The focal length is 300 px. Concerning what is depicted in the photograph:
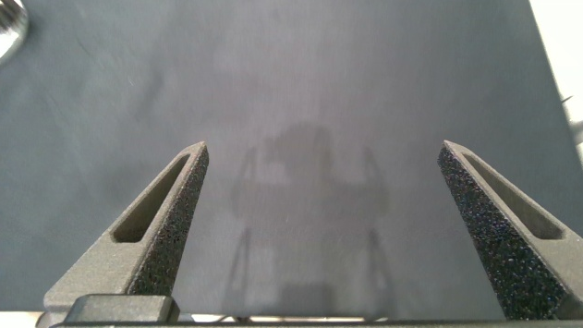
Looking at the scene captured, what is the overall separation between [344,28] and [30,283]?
1.186 feet

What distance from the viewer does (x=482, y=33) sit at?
12.78 inches

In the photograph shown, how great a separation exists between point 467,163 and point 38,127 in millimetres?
340

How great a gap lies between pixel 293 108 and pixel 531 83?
0.25 m

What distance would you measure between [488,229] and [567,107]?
304mm

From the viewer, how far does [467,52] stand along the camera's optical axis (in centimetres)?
31.5

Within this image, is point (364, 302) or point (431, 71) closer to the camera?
point (364, 302)

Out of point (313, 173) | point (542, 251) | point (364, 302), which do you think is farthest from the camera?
point (313, 173)

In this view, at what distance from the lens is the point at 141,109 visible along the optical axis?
0.28m

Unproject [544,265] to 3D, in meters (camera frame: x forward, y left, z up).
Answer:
(0.069, -0.059, -0.024)

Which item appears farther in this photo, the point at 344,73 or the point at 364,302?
the point at 344,73

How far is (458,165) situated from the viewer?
0.11 meters

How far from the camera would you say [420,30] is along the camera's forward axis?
0.33 metres

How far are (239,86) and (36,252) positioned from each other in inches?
8.55

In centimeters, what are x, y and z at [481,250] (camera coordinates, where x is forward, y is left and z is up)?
(9.4, -6.1, -2.8)

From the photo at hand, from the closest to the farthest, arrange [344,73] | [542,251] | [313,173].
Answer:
[542,251] < [313,173] < [344,73]

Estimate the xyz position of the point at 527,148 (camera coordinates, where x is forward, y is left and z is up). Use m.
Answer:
(0.276, -0.221, 0.015)

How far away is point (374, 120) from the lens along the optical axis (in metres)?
0.28

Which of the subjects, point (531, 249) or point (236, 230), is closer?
point (531, 249)

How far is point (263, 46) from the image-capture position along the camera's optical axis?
1.023ft

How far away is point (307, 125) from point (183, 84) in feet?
0.42

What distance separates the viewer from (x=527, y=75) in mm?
306

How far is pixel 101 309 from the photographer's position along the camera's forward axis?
61 mm
